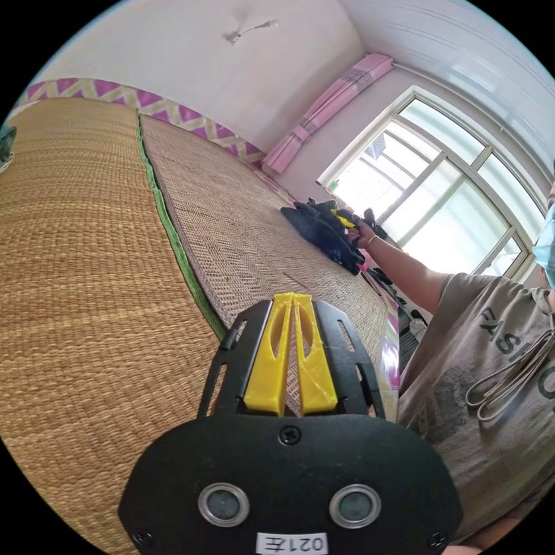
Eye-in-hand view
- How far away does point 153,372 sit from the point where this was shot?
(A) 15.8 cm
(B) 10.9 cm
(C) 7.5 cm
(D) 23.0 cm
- A
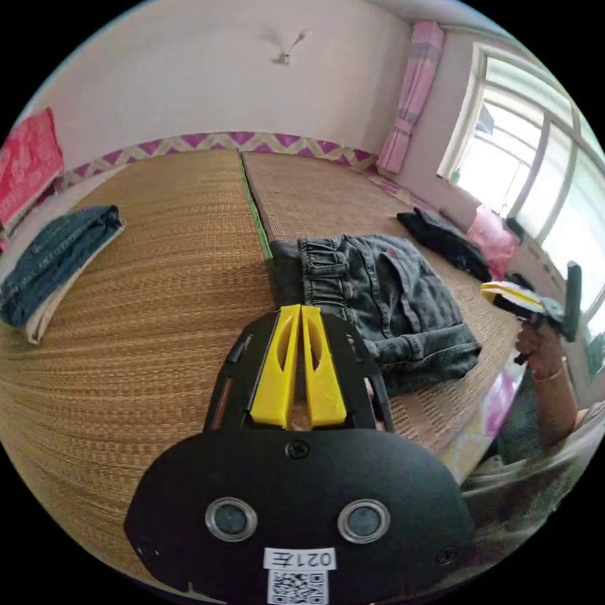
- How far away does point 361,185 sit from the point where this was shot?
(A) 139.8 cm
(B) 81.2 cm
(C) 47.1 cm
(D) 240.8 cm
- A
